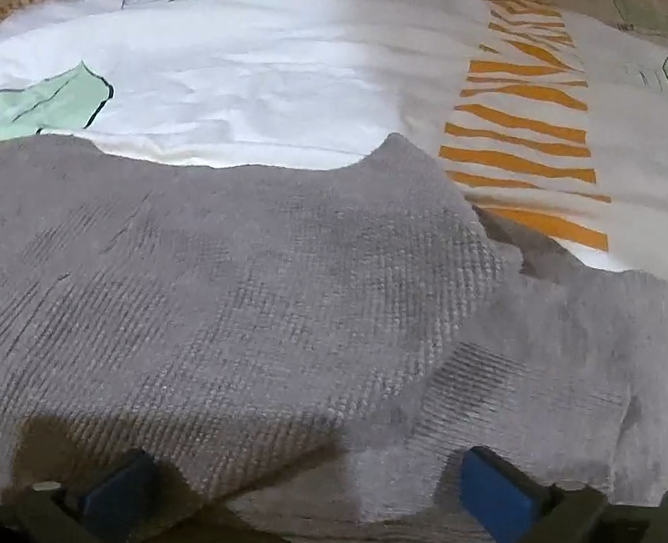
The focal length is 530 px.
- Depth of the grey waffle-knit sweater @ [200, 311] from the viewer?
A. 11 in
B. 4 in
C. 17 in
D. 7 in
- D.
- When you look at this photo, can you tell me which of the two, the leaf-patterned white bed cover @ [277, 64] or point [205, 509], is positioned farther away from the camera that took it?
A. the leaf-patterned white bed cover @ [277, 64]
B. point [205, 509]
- A.
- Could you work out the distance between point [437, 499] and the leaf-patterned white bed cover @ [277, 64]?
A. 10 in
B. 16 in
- B.
